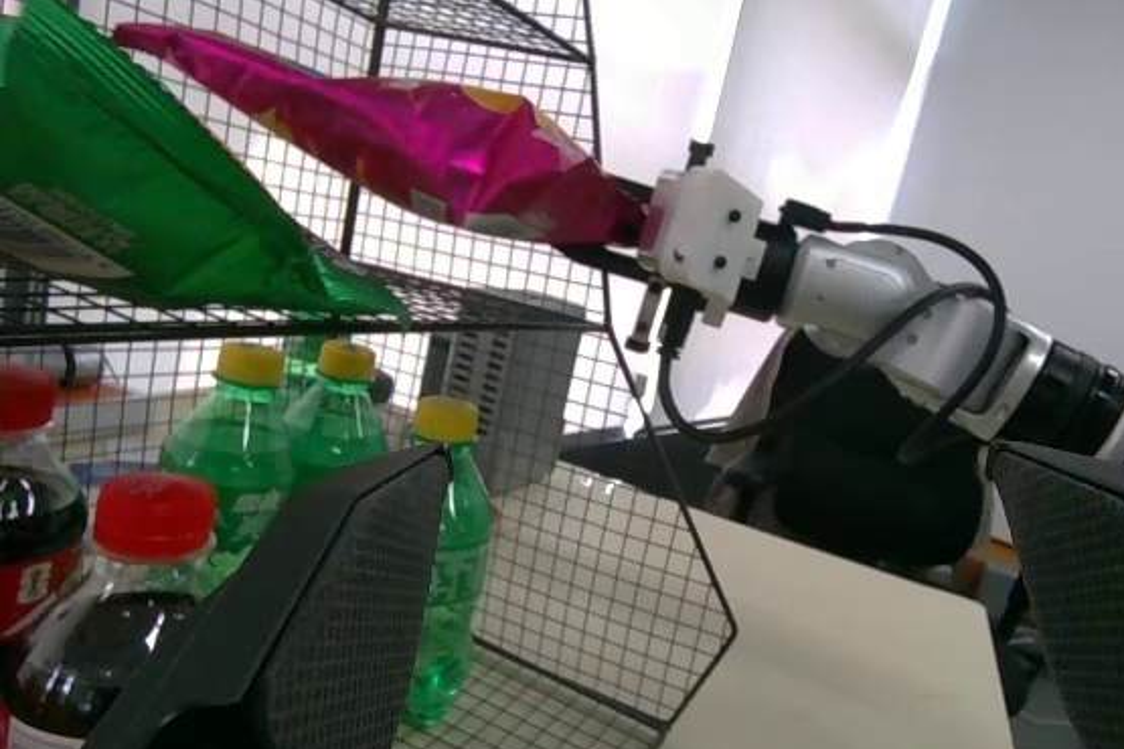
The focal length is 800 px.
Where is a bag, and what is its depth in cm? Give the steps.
Pixel: (404, 136)
Endpoints: (370, 191), (394, 80)
Apparent size = √((394 − 370)² + (191 − 80)²) = 114 px
Real size ≈ 3.9 cm
Depth = focal length × real size ÷ apparent size = 800 × 3.9 ÷ 114 = 27.4 cm
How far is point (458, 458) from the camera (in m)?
0.358
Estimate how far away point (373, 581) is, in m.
0.076
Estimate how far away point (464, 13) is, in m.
0.405
